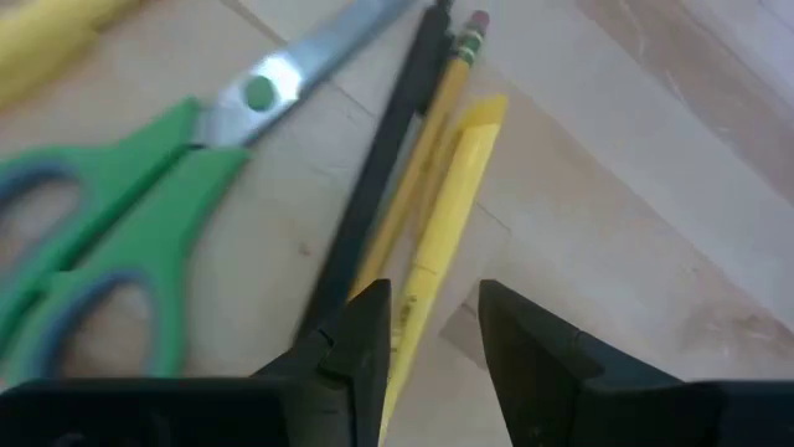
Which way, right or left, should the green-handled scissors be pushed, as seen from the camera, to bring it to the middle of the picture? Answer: right
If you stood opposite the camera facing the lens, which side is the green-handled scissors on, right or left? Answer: right
